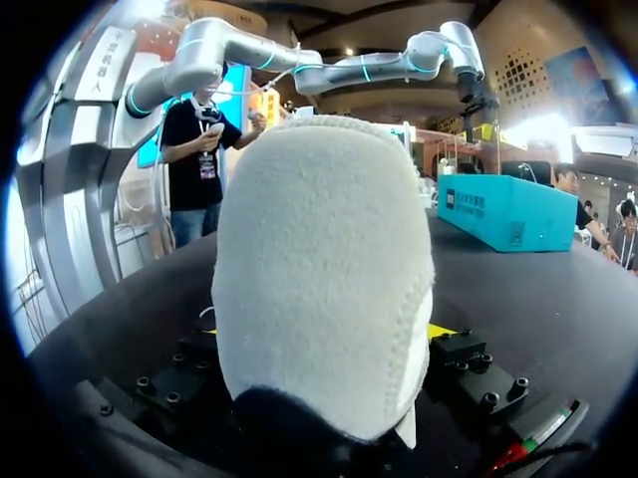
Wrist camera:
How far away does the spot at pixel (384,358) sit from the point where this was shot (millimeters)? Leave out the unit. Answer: 42
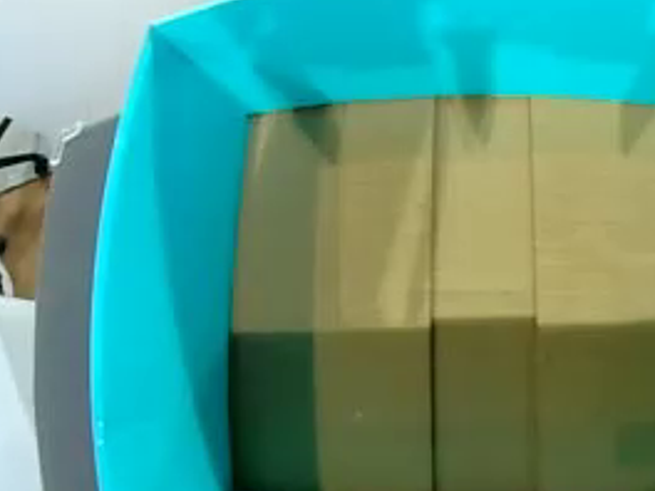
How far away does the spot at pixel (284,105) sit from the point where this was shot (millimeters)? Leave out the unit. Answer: 396
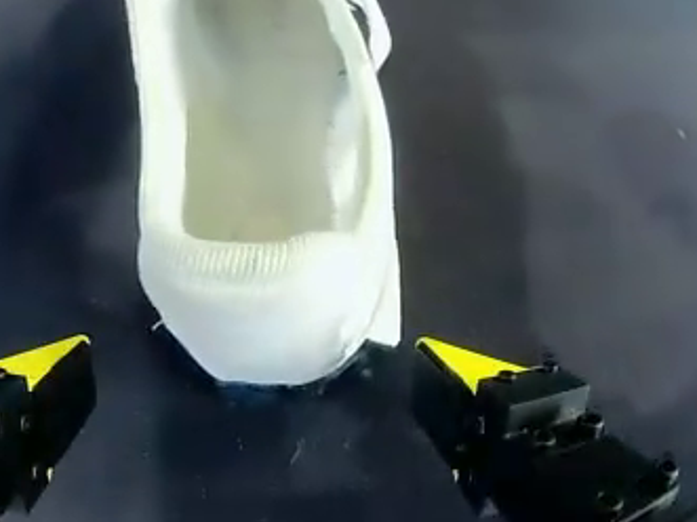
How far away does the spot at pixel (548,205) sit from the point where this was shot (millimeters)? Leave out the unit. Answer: 203
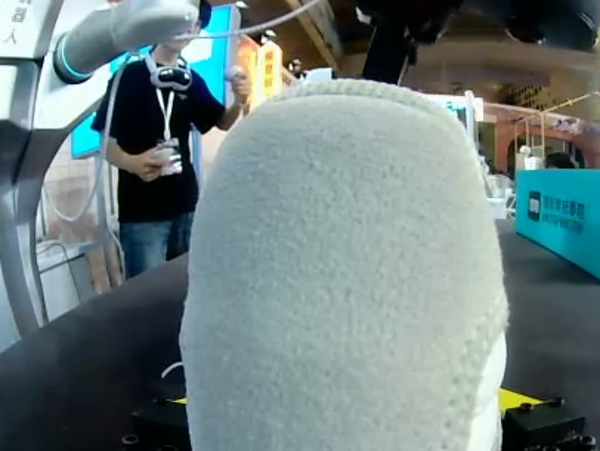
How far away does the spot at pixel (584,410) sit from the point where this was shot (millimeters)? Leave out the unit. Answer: 87
